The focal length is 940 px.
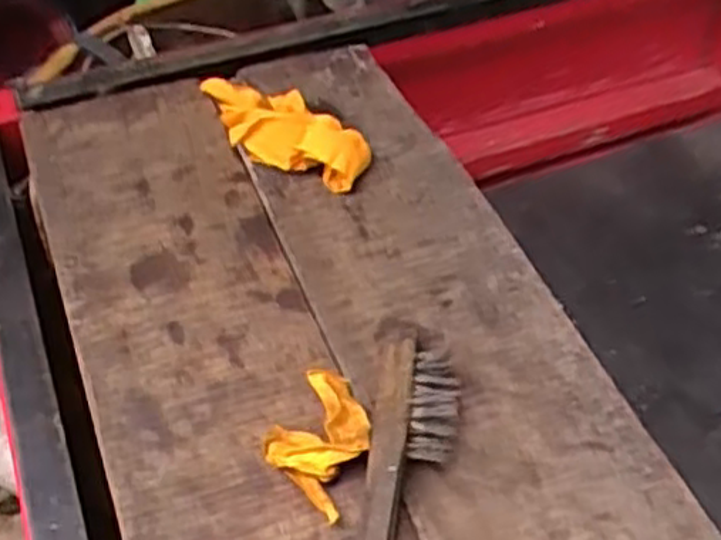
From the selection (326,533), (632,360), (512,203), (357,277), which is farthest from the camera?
(512,203)

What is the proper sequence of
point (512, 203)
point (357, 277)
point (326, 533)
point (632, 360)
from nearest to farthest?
1. point (326, 533)
2. point (357, 277)
3. point (632, 360)
4. point (512, 203)

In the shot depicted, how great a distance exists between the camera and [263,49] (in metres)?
1.015

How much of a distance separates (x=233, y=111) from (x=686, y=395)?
2.037 ft

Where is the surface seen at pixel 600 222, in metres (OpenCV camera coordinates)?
(0.300, -0.060, 1.189)

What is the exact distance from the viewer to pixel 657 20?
1.221 meters

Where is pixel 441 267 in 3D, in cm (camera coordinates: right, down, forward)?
(6.1, -0.2, 71.3)

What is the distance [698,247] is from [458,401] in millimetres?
684

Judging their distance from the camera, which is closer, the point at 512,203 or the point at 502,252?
the point at 502,252

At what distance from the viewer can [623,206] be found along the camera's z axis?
3.980 feet

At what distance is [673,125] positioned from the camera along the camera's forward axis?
1346 mm

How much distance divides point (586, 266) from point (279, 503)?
663mm

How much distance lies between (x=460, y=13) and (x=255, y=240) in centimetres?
45.0

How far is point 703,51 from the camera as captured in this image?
1300 millimetres

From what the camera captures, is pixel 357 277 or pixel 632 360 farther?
pixel 632 360

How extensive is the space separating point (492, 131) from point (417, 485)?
0.755 metres

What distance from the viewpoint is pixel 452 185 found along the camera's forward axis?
76.8 centimetres

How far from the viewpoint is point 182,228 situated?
29.15 inches

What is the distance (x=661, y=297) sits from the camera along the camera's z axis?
113.1 cm

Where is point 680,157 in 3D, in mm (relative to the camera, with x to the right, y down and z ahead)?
(415, -147, 1239)

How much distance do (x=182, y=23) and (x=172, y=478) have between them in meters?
0.890

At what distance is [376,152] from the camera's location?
794mm

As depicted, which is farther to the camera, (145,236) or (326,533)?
(145,236)
